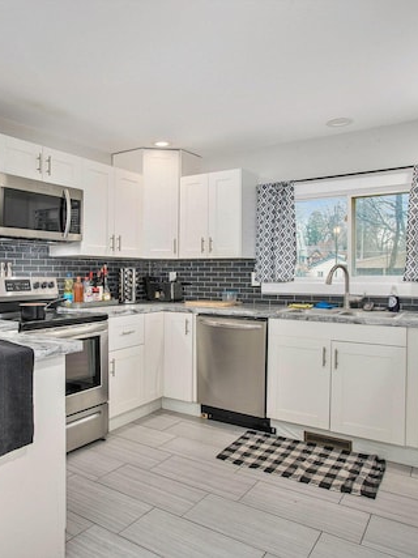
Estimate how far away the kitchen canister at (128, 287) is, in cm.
419.5
